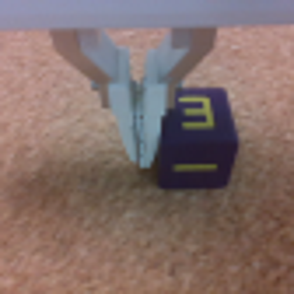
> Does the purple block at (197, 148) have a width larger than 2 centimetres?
yes
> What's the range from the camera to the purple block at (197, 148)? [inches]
about 6.8 inches
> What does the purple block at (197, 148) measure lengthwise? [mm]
about 50 millimetres
